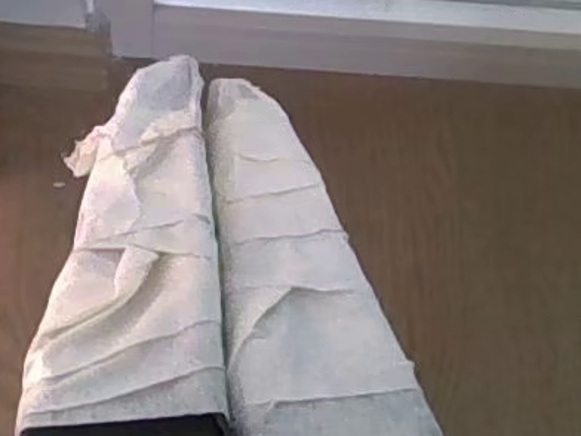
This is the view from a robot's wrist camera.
The spot at pixel <25, 61> appears at a camera distance of twenty-nine inches.
In this image, the depth of the spot at pixel <534, 380> is roughly twenty-nine inches.
The distance separating the spot at pixel <534, 380> and the spot at pixel <504, 150> is roughly seven inches.
In the real scene, the spot at pixel <362, 34> and the spot at pixel <9, 94> are separated by eleven inches, point to point.
A straight line from the spot at pixel <25, 61> to the spot at pixel <475, 111> would be fourteen inches long.
The spot at pixel <504, 150> is at a depth of thirty-one inches.
The spot at pixel <362, 34> lies at roughly thirty inches from the camera.
